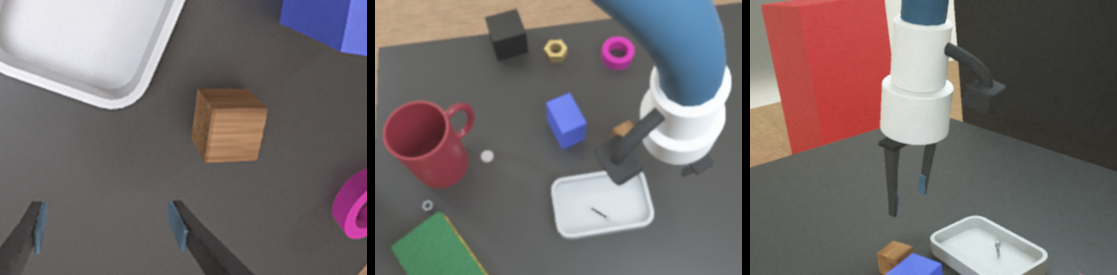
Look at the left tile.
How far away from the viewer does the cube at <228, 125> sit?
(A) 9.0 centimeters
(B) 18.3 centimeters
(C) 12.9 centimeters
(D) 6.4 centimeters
(B) 18.3 centimeters
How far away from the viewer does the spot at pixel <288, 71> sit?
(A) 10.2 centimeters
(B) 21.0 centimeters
(B) 21.0 centimeters
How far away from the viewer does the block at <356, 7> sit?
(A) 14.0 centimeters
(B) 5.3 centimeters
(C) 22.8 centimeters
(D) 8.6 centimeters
(A) 14.0 centimeters
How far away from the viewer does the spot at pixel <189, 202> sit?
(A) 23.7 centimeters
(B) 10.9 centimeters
(A) 23.7 centimeters
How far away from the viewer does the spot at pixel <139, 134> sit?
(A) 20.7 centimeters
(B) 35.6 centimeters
(A) 20.7 centimeters
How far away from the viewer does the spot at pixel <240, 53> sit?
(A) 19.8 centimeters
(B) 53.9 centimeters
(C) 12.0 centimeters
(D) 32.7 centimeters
(A) 19.8 centimeters
